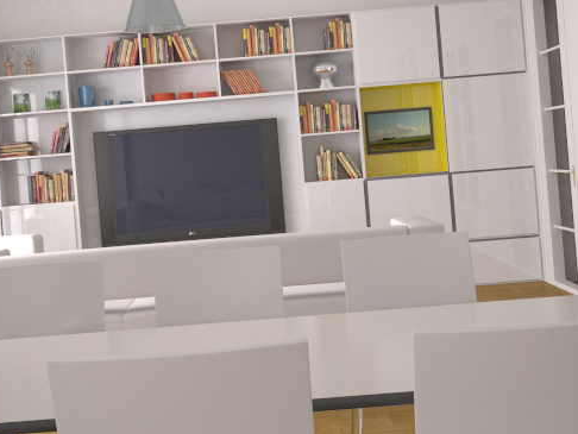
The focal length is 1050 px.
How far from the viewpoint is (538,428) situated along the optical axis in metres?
1.96

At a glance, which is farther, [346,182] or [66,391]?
[346,182]

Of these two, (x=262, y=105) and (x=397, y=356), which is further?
(x=262, y=105)

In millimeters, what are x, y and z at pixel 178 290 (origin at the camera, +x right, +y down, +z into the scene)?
(-408, 272, 3912)

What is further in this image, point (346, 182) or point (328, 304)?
point (346, 182)

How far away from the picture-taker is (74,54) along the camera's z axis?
943 centimetres

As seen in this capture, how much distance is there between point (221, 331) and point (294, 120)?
628 cm

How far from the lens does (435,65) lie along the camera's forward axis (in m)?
9.20

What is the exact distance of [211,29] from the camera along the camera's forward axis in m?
9.44

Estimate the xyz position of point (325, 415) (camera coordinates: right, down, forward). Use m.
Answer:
(0.17, 0.95, 5.14)

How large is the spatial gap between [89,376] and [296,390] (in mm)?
374

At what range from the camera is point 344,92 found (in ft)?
31.2

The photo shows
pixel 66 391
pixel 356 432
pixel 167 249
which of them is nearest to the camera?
pixel 66 391

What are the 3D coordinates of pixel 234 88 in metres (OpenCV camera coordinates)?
(-0.48, -1.13, 9.24)

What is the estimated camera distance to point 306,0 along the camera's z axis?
31.3ft

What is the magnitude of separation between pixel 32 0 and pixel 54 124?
3.80 feet

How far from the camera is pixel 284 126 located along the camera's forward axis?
9.50 metres

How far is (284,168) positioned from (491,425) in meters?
7.62

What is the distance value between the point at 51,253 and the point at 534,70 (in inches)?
198

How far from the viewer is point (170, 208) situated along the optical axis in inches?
372

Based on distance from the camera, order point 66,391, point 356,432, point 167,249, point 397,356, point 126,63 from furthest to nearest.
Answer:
point 126,63 → point 167,249 → point 356,432 → point 397,356 → point 66,391

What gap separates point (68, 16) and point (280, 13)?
1.94 metres

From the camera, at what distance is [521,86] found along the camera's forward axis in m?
9.23
